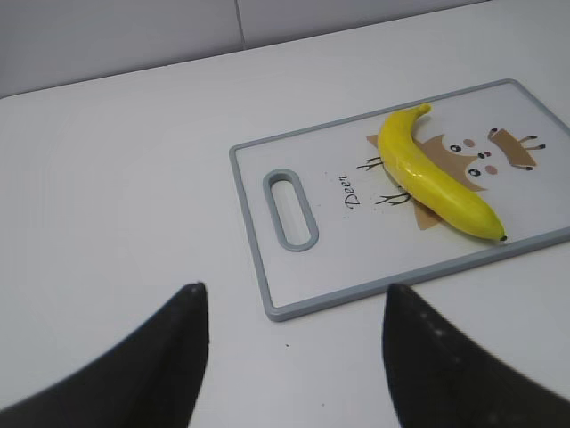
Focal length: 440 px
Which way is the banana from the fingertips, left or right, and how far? Right 13.0 centimeters.
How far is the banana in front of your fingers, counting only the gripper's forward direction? Approx. 28.9 centimeters.
